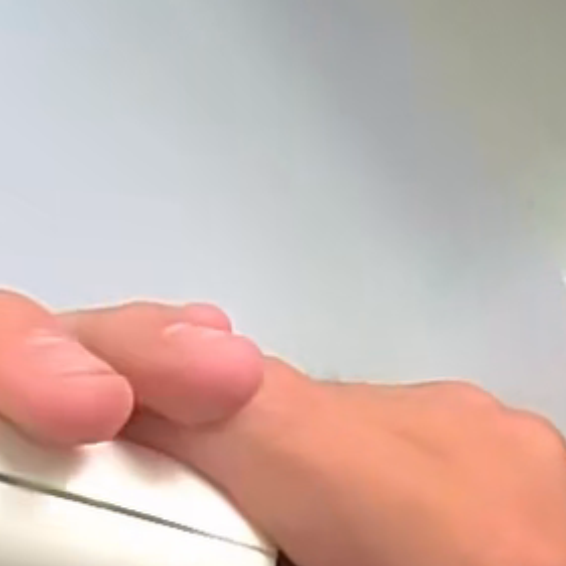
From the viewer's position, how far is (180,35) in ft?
1.135

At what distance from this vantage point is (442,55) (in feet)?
1.101

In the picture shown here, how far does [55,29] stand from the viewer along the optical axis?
0.349 metres

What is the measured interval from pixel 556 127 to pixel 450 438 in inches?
6.53

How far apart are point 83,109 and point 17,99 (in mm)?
18

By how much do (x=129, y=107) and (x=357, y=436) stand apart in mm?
190

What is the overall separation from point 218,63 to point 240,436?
19.3 centimetres

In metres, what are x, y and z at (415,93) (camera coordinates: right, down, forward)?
(0.036, -0.051, 0.336)

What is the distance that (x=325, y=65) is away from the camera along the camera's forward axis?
13.44 inches

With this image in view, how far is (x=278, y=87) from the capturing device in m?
0.342

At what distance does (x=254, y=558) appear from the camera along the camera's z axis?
17.2 centimetres

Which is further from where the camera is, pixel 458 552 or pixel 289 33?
pixel 289 33

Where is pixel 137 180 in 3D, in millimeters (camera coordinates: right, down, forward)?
(-39, -28, 341)

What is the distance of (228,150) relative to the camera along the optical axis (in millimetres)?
342

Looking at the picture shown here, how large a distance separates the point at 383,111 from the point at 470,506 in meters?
0.183

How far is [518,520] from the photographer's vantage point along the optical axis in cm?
17.4

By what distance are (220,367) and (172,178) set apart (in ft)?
0.607

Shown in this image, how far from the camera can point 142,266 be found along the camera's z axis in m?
0.336

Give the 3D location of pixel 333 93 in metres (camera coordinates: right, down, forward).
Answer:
(0.014, -0.051, 0.340)

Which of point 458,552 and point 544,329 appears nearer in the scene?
point 458,552
